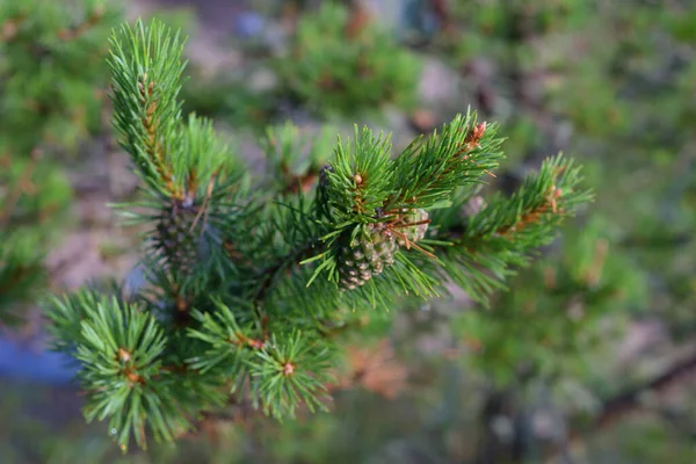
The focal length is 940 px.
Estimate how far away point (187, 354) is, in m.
0.522
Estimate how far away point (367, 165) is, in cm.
44.2
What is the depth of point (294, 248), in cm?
51.4
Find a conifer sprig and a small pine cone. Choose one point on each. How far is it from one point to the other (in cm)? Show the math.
Conifer sprig: pixel (276, 249), depth ~ 52.6 cm
Small pine cone: pixel (179, 237), depth ~ 51.9 cm
Gap across the image ~ 5.4 cm
Depth gap = 52.6 - 51.9 = 0.7 cm
Straight-line distance = sqrt(gap across the image**2 + depth gap**2) = sqrt(5.4**2 + 0.7**2) = 5.4 cm
